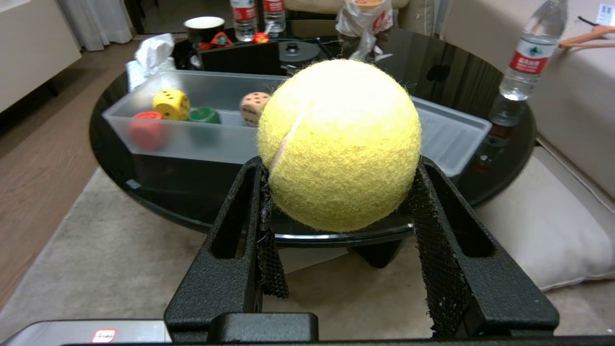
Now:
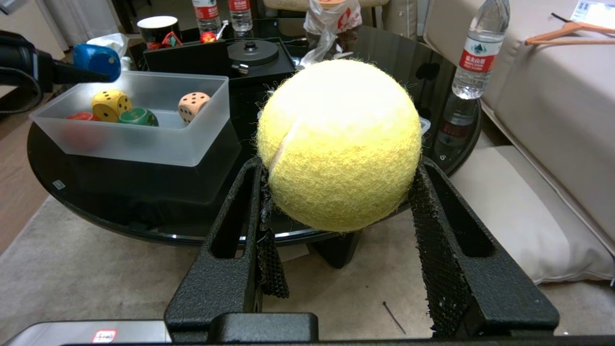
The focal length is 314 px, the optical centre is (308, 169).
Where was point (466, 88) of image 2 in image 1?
[514, 90]
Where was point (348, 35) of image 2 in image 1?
[380, 37]
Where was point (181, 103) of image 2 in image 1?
[245, 102]
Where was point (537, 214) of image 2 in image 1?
[575, 213]
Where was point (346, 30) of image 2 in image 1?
[379, 32]
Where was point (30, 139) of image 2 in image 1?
[92, 138]
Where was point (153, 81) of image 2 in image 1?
[208, 81]
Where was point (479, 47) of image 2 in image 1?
[535, 49]
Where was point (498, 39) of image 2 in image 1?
[551, 41]
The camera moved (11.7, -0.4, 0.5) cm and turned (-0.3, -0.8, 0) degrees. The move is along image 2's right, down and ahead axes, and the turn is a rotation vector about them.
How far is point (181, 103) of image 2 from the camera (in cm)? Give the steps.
Match in image 1: (245, 102)
Lens distortion: small
Without the rotation = (245, 102) rotated by (0.3, 0.8, 0) degrees = (249, 100)
Shift in x = 249 − 181 = 68 px
Pixels from centre = 249 − 308 = -59 px
Depth = (focal length × move right − pixels from centre × move ahead) ÷ shift = (314 × 11.7 − (-59) × 0.5) ÷ 68 = (3673.8 − (-29.5)) ÷ 68 = 3703.3 ÷ 68 = 54.5 cm
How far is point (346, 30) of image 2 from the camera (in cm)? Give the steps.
Match in image 1: (379, 32)
Lens distortion: small
Without the rotation = (379, 32) rotated by (0.3, 0.8, 0) degrees = (384, 30)
Shift in x = 384 − 346 = 38 px
Pixels from centre = 384 − 308 = 76 px
Depth = (focal length × move right − pixels from centre × move ahead) ÷ shift = (314 × 11.7 − 76 × 0.5) ÷ 38 = (3673.8 − 38) ÷ 38 = 3635.8 ÷ 38 = 95.7 cm
